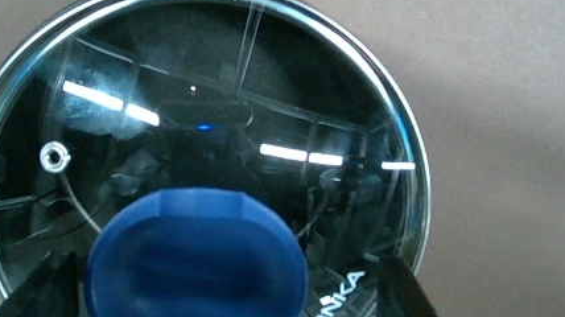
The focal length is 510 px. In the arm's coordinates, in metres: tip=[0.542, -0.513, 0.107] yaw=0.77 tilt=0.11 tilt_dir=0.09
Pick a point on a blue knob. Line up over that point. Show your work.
Blue knob: pixel (196, 279)
Going straight down, the gripper lands at: (228, 285)
Offset right in the picture ≈ -0.009 m
Offset up in the picture ≈ 0.011 m
Picture right, in the arm's axes = (cos(yaw), sin(yaw)) = (cos(0.77), sin(0.77)) = (0.718, 0.696)
Picture up, in the arm's axes = (-sin(yaw), cos(yaw)) = (-0.696, 0.718)
Move = offset right × picture right + offset up × picture up = -0.009 × (0.718, 0.696) + 0.011 × (-0.696, 0.718) = (-0.014, 0.002) m
Target = tip + move = (0.542, -0.513) + (-0.014, 0.002) = (0.528, -0.511) m
Distance to move = √((-0.014)² + 0.002²) = 0.014 m
Lined up before moving (within 0.02 m)? 0.014 < 0.02, so yes
